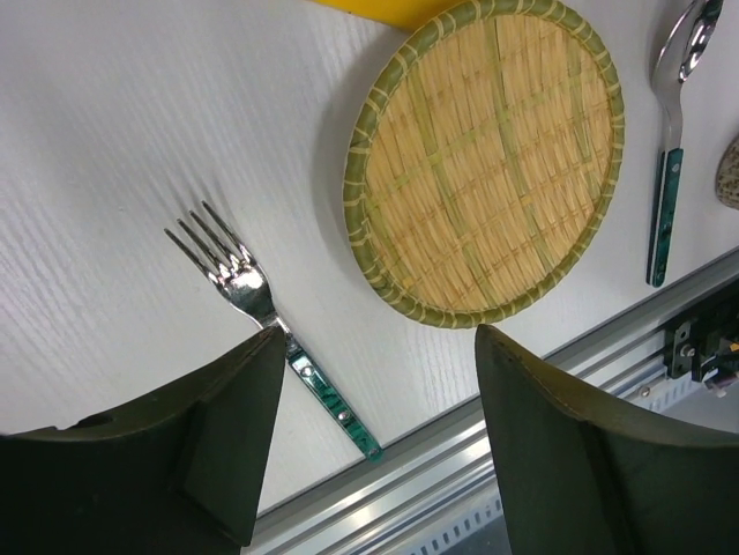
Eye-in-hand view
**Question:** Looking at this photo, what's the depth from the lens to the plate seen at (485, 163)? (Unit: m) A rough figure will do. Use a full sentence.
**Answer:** Measured from the camera, the plate seen at (485, 163) is 0.25 m away.

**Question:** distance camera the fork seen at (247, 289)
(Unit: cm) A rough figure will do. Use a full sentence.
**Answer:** The fork seen at (247, 289) has a depth from the camera of 23 cm.

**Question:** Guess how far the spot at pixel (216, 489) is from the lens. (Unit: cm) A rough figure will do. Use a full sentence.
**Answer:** The distance from the camera to the spot at pixel (216, 489) is 9 cm.

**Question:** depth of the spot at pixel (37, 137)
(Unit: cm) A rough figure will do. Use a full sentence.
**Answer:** The range from the camera to the spot at pixel (37, 137) is 17 cm.

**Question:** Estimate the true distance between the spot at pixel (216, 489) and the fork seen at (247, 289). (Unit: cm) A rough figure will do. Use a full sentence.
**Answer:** The segment joining the spot at pixel (216, 489) and the fork seen at (247, 289) has a length of 15 cm.

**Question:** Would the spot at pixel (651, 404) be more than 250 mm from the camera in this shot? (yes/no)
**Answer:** Yes

